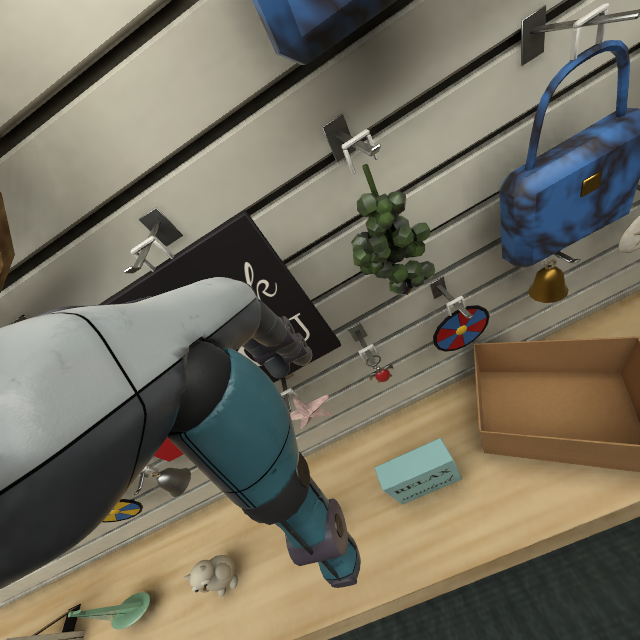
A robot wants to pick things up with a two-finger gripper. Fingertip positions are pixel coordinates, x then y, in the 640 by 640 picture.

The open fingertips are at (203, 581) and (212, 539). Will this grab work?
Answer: No

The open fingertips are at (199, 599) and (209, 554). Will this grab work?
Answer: Yes

